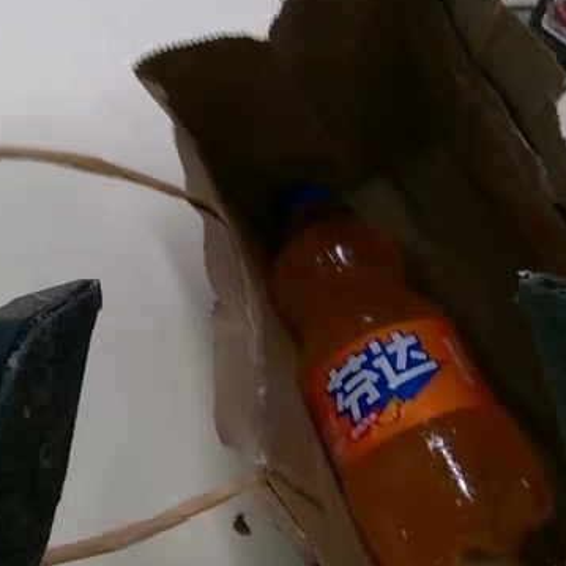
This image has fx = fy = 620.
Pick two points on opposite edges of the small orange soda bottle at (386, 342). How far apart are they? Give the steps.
Physical span ≈ 12.5 cm
Endpoints: (334, 215), (472, 552)
Apparent span = sqrt((472 - 334)^2 + (552 - 215)^2) = 364 px
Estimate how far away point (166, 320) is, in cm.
25.8
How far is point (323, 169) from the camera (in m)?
0.266
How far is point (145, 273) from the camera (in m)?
0.270
